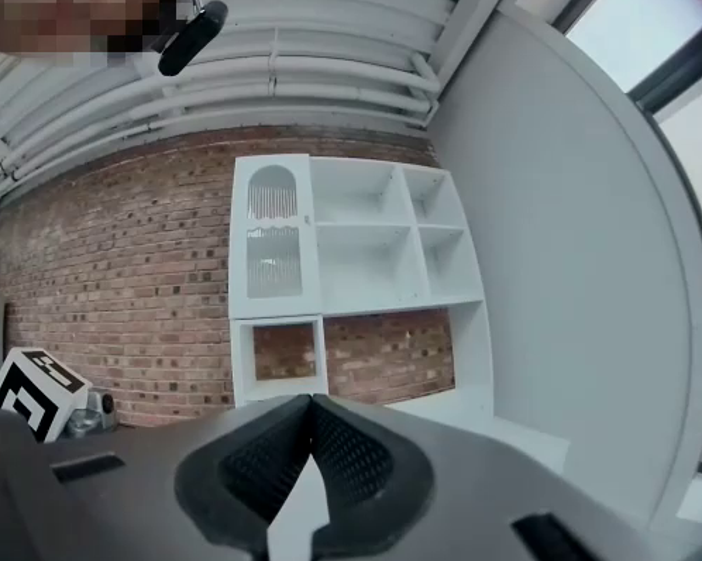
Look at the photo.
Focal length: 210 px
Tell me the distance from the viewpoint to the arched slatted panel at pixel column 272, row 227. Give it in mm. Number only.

675

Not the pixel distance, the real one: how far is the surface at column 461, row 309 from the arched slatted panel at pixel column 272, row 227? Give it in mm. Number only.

880

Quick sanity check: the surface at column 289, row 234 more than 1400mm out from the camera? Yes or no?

no

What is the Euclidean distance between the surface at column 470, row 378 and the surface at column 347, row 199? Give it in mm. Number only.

1032

